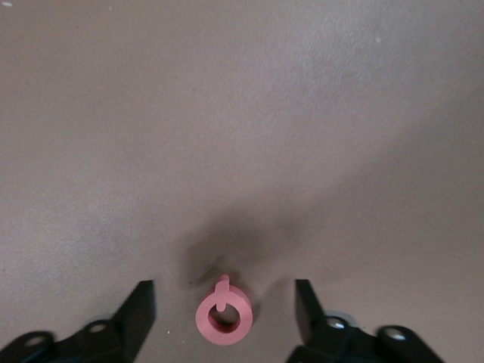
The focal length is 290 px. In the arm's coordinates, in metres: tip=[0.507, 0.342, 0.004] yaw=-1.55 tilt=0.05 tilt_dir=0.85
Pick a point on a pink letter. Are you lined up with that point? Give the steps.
Pink letter: at (224, 318)
Going straight down, the gripper lands at: (224, 287)
Error right in the picture ≈ -0.001 m
Error up in the picture ≈ -0.023 m
Picture right, in the arm's axes = (cos(yaw), sin(yaw)) = (cos(-1.55), sin(-1.55)) = (0.021, -1.000)
Picture up, in the arm's axes = (-sin(yaw), cos(yaw)) = (1.000, 0.021)
Move = error right × picture right + error up × picture up = -0.001 × (0.021, -1.000) + (-0.023) × (1.000, 0.021) = (-0.023, 0.001) m
Goal = tip + move = (0.507, 0.342) + (-0.023, 0.001) = (0.484, 0.343) m
Length of the move = √((-0.023)² + 0.001²) = 0.023 m
Lined up (within 0.02 m)? 0.023 ≥ 0.02, so no
